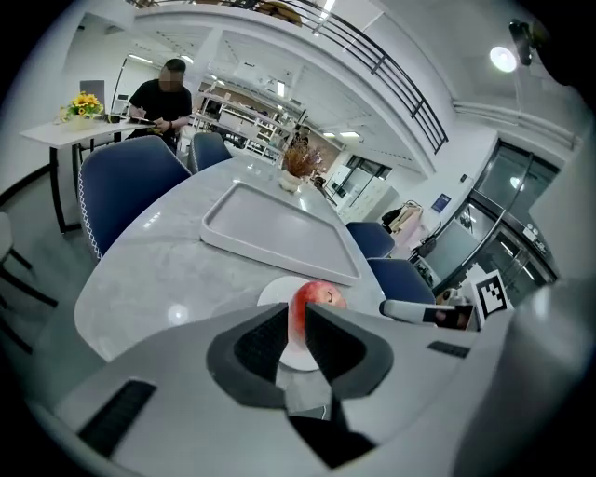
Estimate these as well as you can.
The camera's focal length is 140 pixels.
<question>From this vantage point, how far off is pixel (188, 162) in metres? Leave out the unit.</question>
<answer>0.45</answer>
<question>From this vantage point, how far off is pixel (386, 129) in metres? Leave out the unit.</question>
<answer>2.23</answer>
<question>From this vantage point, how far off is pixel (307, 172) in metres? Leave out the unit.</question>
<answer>0.63</answer>
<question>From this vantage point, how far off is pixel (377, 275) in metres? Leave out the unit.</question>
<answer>0.64</answer>
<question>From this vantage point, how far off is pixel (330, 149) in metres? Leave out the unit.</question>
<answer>5.08</answer>
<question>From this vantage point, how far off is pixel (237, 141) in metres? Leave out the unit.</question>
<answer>3.47</answer>
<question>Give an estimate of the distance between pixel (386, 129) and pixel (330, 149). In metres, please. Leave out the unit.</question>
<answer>3.17</answer>
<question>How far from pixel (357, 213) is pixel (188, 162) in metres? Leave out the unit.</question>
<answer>4.22</answer>
